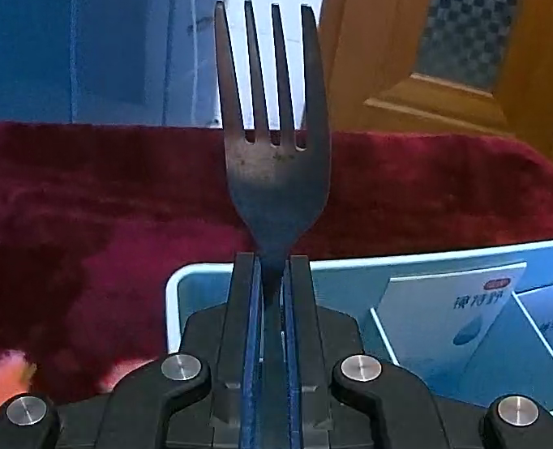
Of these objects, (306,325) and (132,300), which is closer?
(306,325)

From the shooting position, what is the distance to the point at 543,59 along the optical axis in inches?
49.41

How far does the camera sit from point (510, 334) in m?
0.178

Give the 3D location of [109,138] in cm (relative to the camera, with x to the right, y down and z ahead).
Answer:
(-13.5, -6.6, 38.5)

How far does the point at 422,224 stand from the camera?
0.358 meters

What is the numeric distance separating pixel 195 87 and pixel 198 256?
116.4 centimetres

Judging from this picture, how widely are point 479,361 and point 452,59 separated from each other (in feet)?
4.357

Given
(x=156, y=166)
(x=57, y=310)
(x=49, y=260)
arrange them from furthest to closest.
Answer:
(x=156, y=166) > (x=49, y=260) > (x=57, y=310)

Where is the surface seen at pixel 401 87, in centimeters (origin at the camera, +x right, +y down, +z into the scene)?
(37.2, -39.8, 140.9)

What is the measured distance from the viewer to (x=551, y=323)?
0.204 metres

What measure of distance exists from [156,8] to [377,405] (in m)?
1.079

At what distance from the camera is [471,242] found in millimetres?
346

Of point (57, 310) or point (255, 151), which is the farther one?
point (57, 310)

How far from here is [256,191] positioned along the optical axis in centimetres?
12.8

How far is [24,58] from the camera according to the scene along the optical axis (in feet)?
2.115

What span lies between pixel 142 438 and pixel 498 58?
1.486 meters

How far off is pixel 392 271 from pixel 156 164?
25.5 centimetres

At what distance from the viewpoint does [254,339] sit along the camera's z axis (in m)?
0.095

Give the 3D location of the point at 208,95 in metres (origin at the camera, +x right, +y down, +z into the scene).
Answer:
(-0.213, -0.400, 1.519)

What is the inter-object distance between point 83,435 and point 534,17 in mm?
1484

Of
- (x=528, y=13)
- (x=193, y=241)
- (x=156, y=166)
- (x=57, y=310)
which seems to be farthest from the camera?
(x=528, y=13)

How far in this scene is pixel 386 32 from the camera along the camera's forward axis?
1325 mm

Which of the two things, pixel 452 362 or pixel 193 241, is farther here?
pixel 193 241
